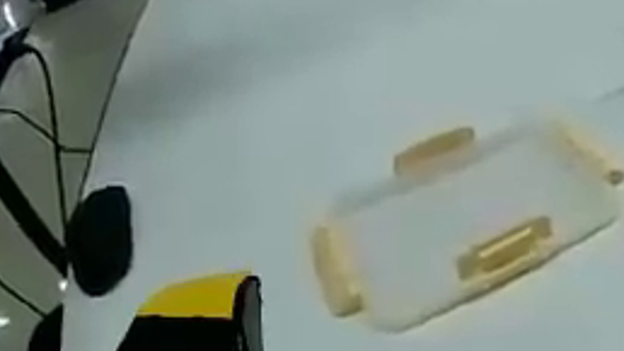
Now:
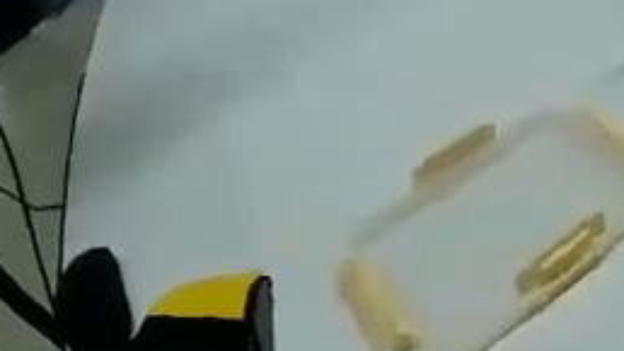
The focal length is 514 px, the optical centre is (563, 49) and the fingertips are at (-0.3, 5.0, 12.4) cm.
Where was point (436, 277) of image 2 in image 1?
[394, 253]
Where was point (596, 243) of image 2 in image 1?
[541, 244]
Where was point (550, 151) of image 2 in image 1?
[526, 160]
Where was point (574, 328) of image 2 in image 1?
[513, 316]
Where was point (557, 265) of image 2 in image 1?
[497, 255]
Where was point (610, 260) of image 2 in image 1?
[555, 262]
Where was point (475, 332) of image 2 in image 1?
[415, 305]
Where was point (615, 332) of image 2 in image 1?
[543, 327]
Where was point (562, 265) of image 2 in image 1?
[503, 256]
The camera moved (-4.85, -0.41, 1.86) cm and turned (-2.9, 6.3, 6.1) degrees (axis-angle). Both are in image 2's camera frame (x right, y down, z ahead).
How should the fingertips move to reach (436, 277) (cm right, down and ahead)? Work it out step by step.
Match in image 1: (394, 253)
Lens distortion: significant, but it mostly cancels in the depth
With the camera's turn undone = (394, 253) rotated by (2.9, -6.3, -6.1) degrees = (355, 251)
Parallax in x = 355 - 436 = -81 px
Pixels from centre = 355 - 563 = -208 px
Depth = (focal length * move right - pixels from centre * move ahead) / parallax = (514 * (-4.85) - (-208) * 1.86) / (-81) = (-2492.9 - (-386.88)) / (-81) = -2106.02 / (-81) = 26.0 cm
Right of the camera ≈ -7.1 cm
Down from the camera ≈ 12.6 cm
From the fingertips = (right, down, depth) - fingertips = (-7.1, 12.6, 26.0) - (-0.3, 5.0, 12.4) = (-6.8, 7.6, 13.6) cm
Would closing now pinch that exact spot? no
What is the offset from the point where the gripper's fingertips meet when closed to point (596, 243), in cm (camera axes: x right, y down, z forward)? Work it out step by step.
Match in image 1: (541, 244)
Lens distortion: small
With the camera's turn undone = (541, 244) rotated by (2.9, -6.3, -6.1) degrees = (504, 221)
Parallax in x = 504 - 596 = -92 px
Pixels from centre = 504 - 563 = -59 px
Depth = (focal length * move right - pixels from centre * move ahead) / parallax = (514 * (-4.85) - (-59) * 1.86) / (-92) = (-2492.9 - (-109.74)) / (-92) = -2383.16 / (-92) = 25.9 cm
Right of the camera ≈ 1.7 cm
Down from the camera ≈ 10.3 cm
From the fingertips = (right, down, depth) - fingertips = (1.7, 10.3, 25.9) - (-0.3, 5.0, 12.4) = (2.0, 5.3, 13.5) cm
Would closing now pinch that exact spot? no
